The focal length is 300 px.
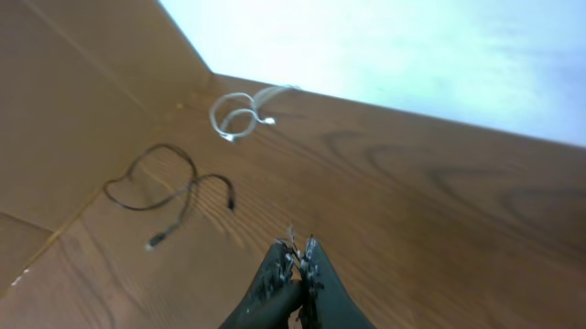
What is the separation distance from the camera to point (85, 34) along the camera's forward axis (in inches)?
25.97

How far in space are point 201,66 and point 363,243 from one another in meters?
0.71

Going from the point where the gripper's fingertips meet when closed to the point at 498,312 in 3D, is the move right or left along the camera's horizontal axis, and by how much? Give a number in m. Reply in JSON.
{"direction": "right", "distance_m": 0.226}

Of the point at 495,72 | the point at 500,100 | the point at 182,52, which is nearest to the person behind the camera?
the point at 495,72

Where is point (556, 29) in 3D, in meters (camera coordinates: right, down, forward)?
(0.265, -0.133, 0.294)

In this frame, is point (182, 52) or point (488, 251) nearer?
point (488, 251)

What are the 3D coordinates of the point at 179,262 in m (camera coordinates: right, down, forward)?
(-0.200, 0.181, 0.536)

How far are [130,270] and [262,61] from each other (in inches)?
20.48

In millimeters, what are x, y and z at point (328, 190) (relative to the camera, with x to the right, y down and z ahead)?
(63, 46, 497)

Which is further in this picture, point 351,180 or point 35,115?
point 35,115

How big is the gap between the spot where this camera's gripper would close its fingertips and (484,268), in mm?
351

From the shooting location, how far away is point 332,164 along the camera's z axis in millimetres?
524

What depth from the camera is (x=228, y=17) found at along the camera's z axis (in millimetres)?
624

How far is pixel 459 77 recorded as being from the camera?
0.40 meters

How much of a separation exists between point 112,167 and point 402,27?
76.6 cm

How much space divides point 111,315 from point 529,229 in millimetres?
665

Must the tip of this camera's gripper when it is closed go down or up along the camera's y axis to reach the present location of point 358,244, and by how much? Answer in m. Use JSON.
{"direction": "down", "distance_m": 0.082}

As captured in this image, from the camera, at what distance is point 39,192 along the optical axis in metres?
0.69

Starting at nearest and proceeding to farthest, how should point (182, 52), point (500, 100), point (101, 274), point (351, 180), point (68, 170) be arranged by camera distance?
point (500, 100), point (351, 180), point (101, 274), point (68, 170), point (182, 52)

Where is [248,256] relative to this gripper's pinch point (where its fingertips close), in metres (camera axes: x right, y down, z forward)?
(-0.068, 0.118, 0.391)

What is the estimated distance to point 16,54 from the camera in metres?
0.59

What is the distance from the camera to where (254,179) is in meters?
0.58

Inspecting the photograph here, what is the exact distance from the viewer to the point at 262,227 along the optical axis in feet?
1.67

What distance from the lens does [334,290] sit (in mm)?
64

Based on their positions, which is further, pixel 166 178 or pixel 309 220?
pixel 166 178

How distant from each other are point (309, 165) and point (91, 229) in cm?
55.9

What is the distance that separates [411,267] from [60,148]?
783 mm
